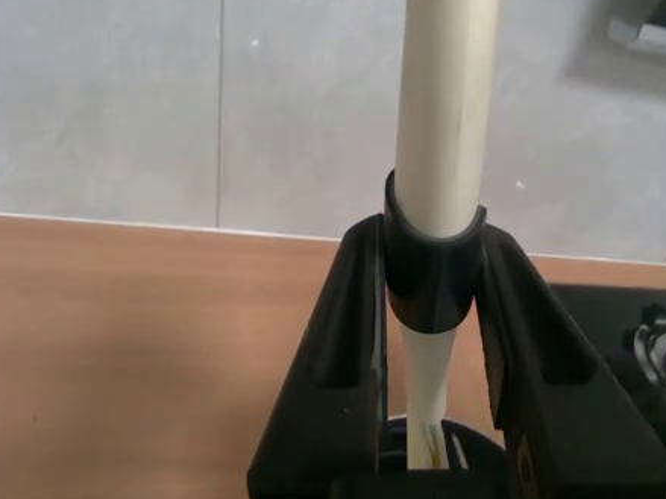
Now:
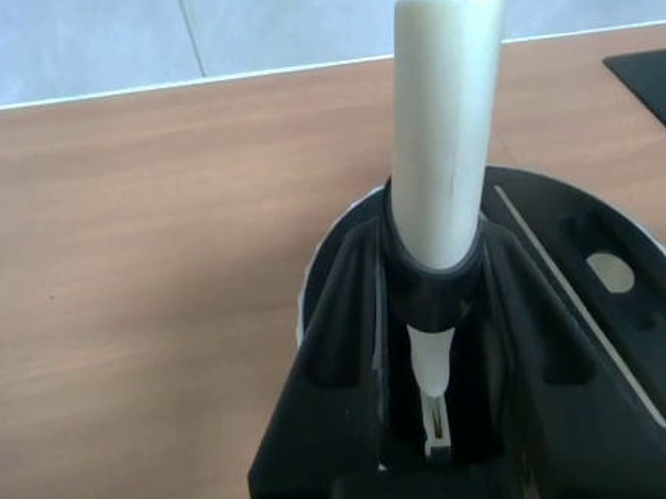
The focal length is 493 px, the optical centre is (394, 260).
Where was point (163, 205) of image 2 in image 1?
[158, 344]
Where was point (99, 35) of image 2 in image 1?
[140, 177]
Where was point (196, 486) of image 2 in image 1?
out of view
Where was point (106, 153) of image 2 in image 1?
[117, 282]
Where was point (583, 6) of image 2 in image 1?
[539, 237]
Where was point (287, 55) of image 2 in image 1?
[293, 224]
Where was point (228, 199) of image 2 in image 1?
[216, 350]
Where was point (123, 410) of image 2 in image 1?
out of view
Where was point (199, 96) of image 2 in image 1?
[210, 244]
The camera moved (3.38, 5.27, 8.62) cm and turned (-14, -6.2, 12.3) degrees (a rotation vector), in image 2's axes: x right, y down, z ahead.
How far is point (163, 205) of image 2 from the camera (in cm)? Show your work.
In image 1: (158, 344)
Lens distortion: small
With the camera's turn undone = (158, 344) rotated by (14, 6.2, -12.3) degrees = (234, 262)
Shift in x = 234 - 163 = 71 px
Pixels from centre = 234 - 394 = -160 px
Depth = (focal length × move right - pixels from centre × move ahead) / shift = (493 × 3.38 - (-160) × 8.62) / 71 = (1666.34 - (-1379.2)) / 71 = 3045.54 / 71 = 42.9 cm
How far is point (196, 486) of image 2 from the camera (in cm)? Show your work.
In image 1: out of view, so can't triangulate
Estimated depth ≈ 29.2 cm
